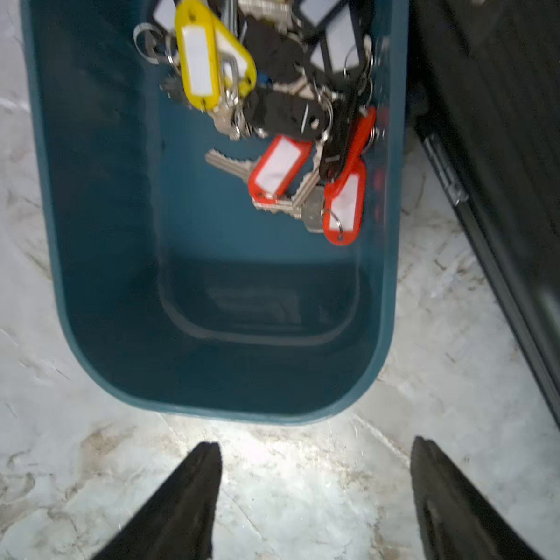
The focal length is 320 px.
Q: Across the image, toward the keys, which way does the yellow tag seen at (198, 54) need to go? Left or right?
A: right
Q: which way does the red tag seen at (278, 166) move in the image to get to the yellow tag seen at (198, 54), up or down?
A: up
Q: If the gripper fingers can only open to 5 centimeters, is the red tag seen at (278, 166) too wide to fit between them? Answer yes or no.
A: no
Q: Tell me the move, in the camera's own directions (left/right, up/down, forward/back), that brings the keys seen at (288, 120) to where the red tag seen at (278, 166) is. In cm, please.
A: left 0.7 centimeters / down 2.3 centimeters / forward 0.7 centimeters
